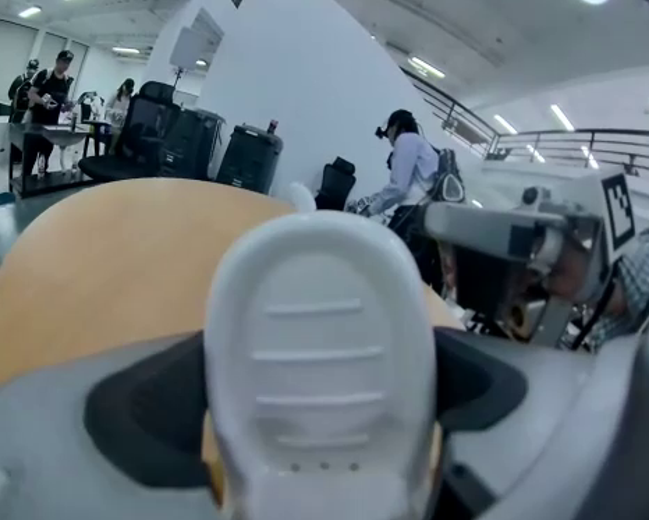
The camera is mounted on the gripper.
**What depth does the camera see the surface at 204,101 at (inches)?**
around 75.7 in

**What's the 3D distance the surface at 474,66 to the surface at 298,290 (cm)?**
around 554.4 cm

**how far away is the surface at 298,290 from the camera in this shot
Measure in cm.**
around 8.1 cm

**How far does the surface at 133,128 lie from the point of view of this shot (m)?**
around 1.036 m

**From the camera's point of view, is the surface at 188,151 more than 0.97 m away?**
yep

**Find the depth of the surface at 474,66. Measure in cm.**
around 268.0 cm

